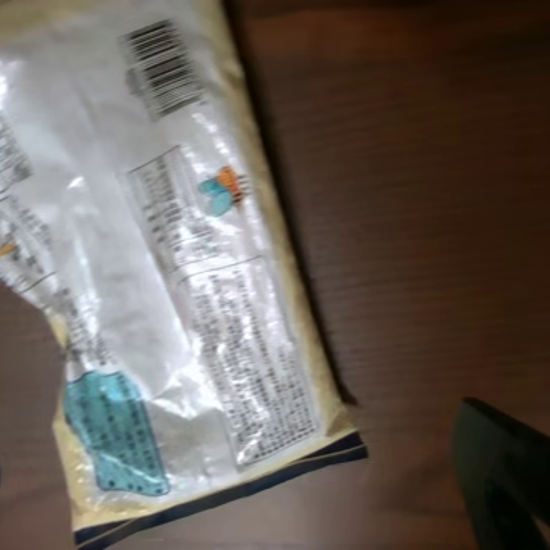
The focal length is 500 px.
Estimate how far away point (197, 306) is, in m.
0.180
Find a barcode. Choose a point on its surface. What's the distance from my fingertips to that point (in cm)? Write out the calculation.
Where the fingertips would meet: pixel (206, 455), depth ≈ 9.5 cm
Barcode: pixel (162, 67), depth ≈ 14.5 cm
Forward = object depth - fingertip depth = 14.5 - 9.5 = 5.0 cm
Right of the fingertips ≈ -1.3 cm
Down from the fingertips ≈ -9.5 cm
Straight-line distance = √(forward² + right² + down²) = √(5.0² + (-1.3)² + (-9.5)²) = 10.8 cm
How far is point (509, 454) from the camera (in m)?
0.076
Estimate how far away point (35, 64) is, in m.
0.140
